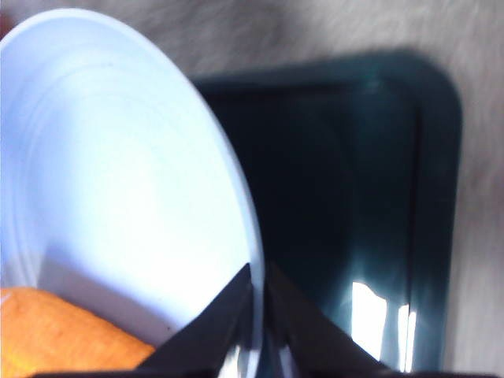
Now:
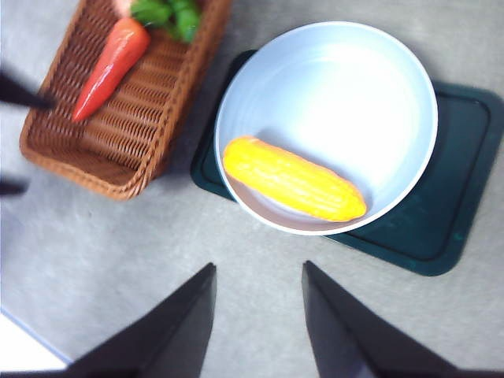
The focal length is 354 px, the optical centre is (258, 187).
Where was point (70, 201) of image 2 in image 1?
out of view
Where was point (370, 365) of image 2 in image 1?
on the gripper
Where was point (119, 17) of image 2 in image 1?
out of view
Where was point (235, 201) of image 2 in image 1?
hidden
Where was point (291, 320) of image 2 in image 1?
out of view
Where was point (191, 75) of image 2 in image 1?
out of view
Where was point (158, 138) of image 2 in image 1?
out of view
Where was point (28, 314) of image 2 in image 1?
out of view
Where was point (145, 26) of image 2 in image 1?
out of view
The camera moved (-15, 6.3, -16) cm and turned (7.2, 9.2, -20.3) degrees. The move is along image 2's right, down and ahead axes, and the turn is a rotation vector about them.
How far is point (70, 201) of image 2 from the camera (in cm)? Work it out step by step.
In image 1: out of view, so can't triangulate
Estimated depth ~ 43.6 cm
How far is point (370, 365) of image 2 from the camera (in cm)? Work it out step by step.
In image 1: it moves with the camera, so can't triangulate
Estimated depth ~ 6.6 cm
